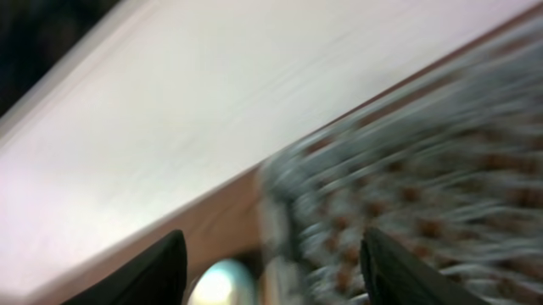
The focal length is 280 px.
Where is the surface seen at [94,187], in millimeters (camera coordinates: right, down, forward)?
(-380, 79, 595)

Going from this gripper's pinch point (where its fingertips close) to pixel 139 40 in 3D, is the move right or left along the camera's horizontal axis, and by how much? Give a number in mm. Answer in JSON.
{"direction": "left", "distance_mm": 192}

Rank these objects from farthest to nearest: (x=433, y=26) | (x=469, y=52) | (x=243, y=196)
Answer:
(x=243, y=196)
(x=433, y=26)
(x=469, y=52)

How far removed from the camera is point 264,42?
0.431 metres

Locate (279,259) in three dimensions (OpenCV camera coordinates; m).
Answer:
(0.014, 0.142, 0.360)

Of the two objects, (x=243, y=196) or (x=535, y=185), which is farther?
(x=243, y=196)

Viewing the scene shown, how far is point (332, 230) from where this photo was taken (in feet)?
1.388

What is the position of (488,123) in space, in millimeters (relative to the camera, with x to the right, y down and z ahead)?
(304, -39, 377)

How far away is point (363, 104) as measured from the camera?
0.533 meters

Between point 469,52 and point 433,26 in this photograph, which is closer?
point 469,52

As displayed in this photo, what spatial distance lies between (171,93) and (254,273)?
1.115 feet

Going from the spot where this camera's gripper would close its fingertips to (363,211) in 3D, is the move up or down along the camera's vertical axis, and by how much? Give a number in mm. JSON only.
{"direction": "down", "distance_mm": 56}

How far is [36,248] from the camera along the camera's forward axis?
0.731 meters

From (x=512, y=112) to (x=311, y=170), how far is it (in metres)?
0.292

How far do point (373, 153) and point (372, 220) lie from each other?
11.2 cm

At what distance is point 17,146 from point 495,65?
0.784m

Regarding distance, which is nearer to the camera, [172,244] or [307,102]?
[172,244]

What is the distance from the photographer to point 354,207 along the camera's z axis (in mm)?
425

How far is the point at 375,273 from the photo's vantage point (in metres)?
0.066

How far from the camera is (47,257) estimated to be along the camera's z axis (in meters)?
0.767

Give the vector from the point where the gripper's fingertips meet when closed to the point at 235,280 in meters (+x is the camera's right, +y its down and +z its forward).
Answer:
(-0.050, 0.161, 0.318)

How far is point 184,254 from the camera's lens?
0.305 feet

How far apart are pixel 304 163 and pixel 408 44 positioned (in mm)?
270

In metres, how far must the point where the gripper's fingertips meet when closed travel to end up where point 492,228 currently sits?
0.344

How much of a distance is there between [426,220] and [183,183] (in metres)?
0.482

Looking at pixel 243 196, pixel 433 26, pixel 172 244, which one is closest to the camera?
pixel 172 244

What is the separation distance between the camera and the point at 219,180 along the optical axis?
63.8 centimetres
